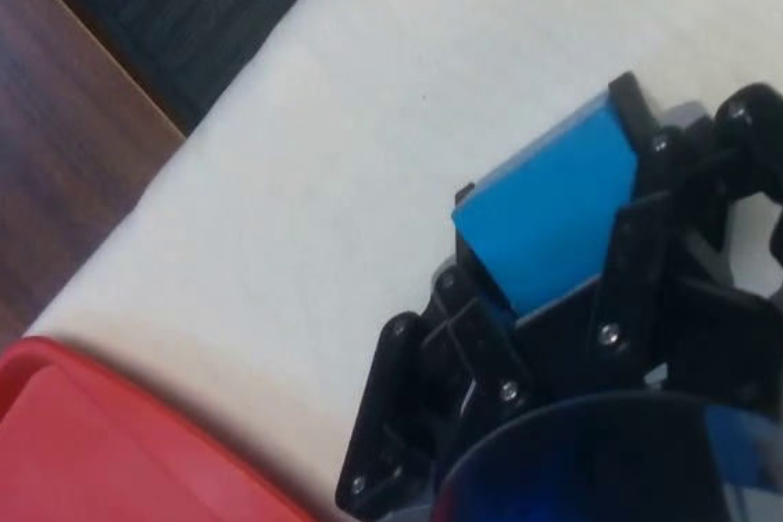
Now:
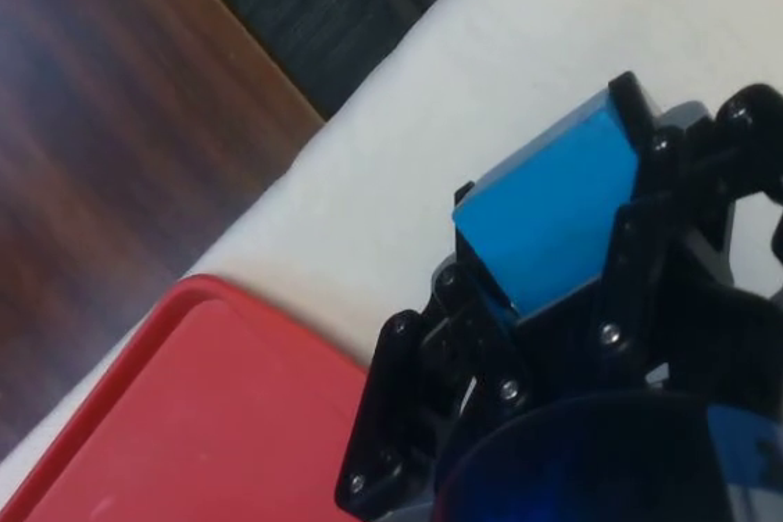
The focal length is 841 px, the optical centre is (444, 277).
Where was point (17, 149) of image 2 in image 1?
out of view
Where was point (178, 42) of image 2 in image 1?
[11, 49]
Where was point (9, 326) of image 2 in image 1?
out of view
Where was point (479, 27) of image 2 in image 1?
[354, 20]
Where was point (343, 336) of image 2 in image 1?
[216, 405]
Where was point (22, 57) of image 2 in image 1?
out of view
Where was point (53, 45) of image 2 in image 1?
out of view
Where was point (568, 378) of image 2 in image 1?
on the gripper
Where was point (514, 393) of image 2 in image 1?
moved
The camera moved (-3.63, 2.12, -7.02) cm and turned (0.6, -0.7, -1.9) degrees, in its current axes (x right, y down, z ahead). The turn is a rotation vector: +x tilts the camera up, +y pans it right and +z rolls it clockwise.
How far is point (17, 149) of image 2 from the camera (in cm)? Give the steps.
Same point in image 1: out of view, so can't triangulate
Depth by eye ≈ 44.8 cm
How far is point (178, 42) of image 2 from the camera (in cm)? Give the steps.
Same point in image 1: (11, 49)
Lens distortion: small
Corrected for the turn = (11, 49) rotated by (-0.6, 0.7, 1.9) degrees = (33, 46)
Shift in x = 33 - 178 = -145 px
Pixels from centre = 33 - 444 = -411 px
Depth = (focal length * move right - pixels from centre * move ahead) / shift = (841 * (-3.63) - (-411) * (-7.02)) / (-145) = (-3052.83 - 2885.22) / (-145) = -5938.05 / (-145) = 41.0 cm
